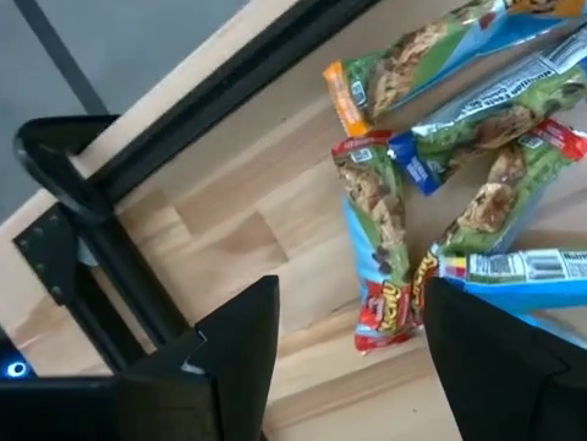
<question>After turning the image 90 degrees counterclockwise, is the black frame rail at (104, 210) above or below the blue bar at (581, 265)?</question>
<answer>Below.</answer>
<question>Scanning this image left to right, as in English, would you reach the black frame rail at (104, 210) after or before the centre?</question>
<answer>Before.</answer>
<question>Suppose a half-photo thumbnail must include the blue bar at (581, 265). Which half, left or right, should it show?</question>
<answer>Right.</answer>
